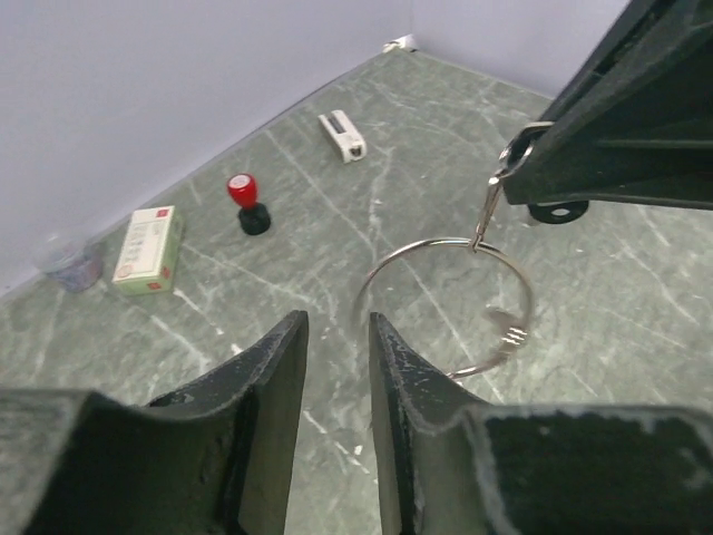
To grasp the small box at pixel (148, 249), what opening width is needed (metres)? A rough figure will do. Best guess: 0.06 metres.
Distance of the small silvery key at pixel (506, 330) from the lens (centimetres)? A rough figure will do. Roughly 45 centimetres.
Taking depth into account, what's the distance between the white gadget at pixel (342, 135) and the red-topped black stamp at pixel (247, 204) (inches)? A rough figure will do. That's roughly 7 inches.
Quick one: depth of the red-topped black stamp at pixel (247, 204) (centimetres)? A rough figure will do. Depth: 53 centimetres.
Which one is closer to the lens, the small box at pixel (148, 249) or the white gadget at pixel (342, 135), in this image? Closer: the small box
